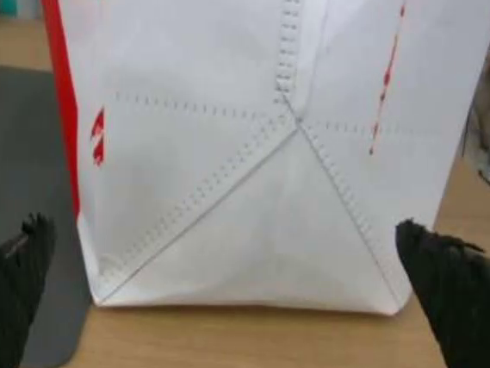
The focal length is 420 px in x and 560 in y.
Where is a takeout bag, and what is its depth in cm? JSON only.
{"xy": [267, 80], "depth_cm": 21.3}
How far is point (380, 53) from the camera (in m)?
0.210
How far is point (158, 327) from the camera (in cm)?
26.2
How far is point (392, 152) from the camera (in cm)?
23.0
